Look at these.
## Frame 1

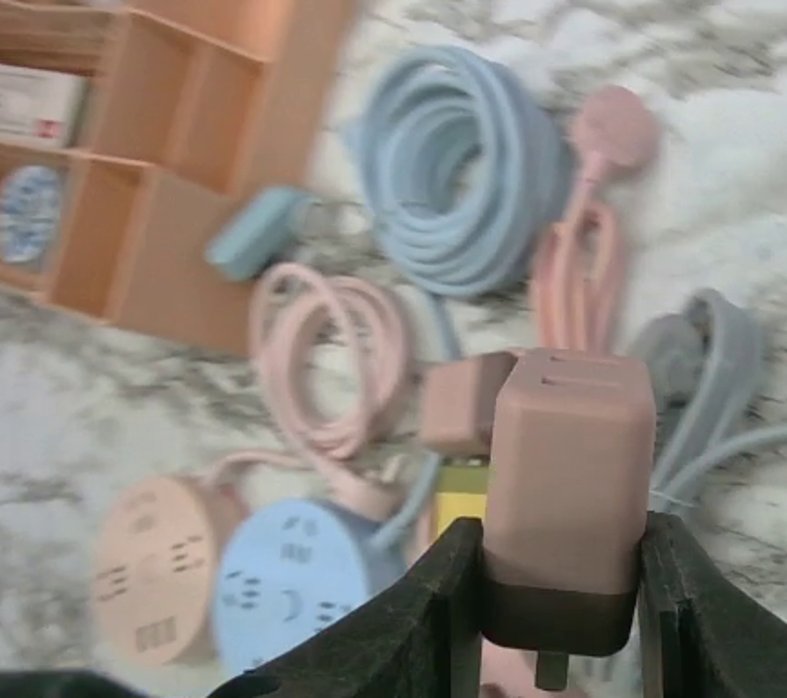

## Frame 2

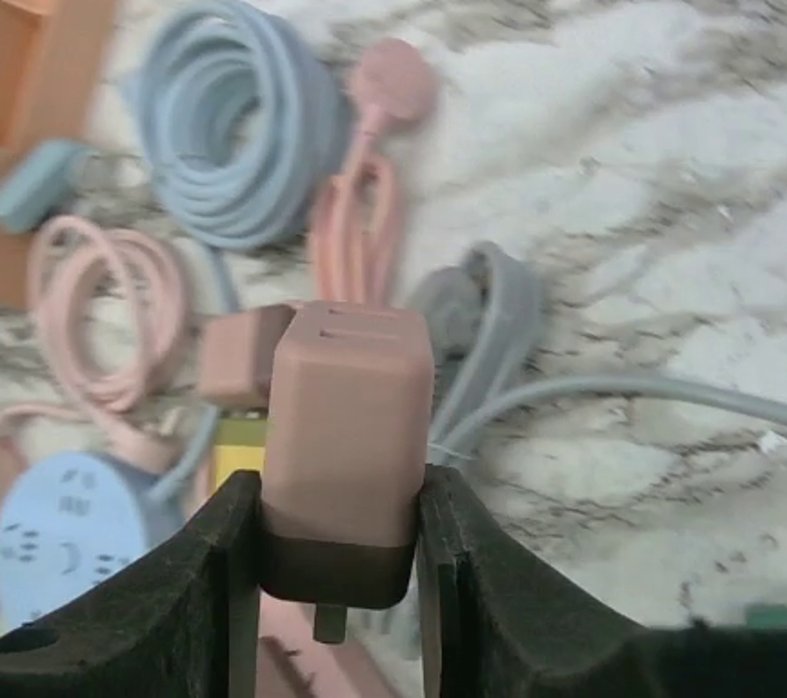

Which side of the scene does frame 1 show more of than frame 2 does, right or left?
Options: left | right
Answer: left
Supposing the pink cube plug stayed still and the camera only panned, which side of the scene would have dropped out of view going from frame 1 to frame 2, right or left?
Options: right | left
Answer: left
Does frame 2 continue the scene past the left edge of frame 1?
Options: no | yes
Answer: no
